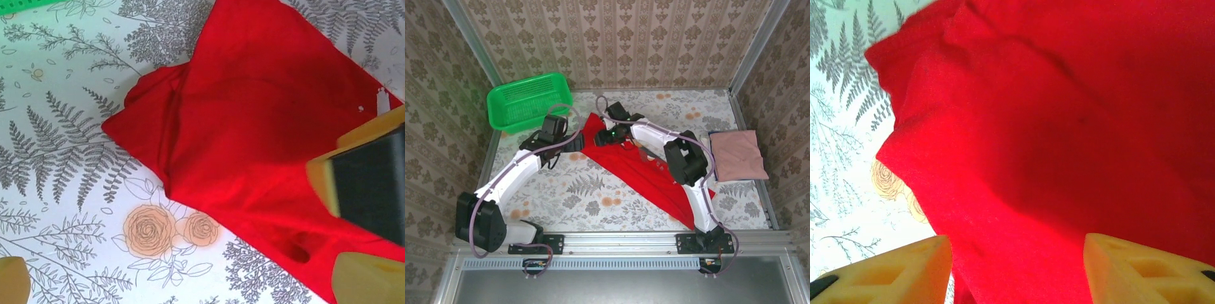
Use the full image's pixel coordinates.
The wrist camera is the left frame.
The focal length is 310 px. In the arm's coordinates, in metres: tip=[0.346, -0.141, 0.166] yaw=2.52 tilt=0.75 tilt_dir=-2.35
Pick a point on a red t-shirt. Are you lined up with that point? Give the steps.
Red t-shirt: pixel (259, 139)
Where the gripper would land if lowered vertically: (151, 255)
Offset right in the picture ≈ 0.083 m
Offset up in the picture ≈ 0.088 m
Picture right, in the arm's axes = (cos(yaw), sin(yaw)) = (cos(2.52), sin(2.52)) = (-0.813, 0.582)
Picture up, in the arm's axes = (-sin(yaw), cos(yaw)) = (-0.582, -0.813)
Move = offset right · picture right + offset up · picture up = 0.083 · (-0.813, 0.582) + 0.088 · (-0.582, -0.813) = (-0.119, -0.023) m
New position = tip + move = (0.346, -0.141) + (-0.119, -0.023) = (0.227, -0.164) m
Length of the move = √((-0.119)² + (-0.023)²) = 0.121 m
Lined up (within 0.02 m)? 0.121 ≥ 0.02, so no
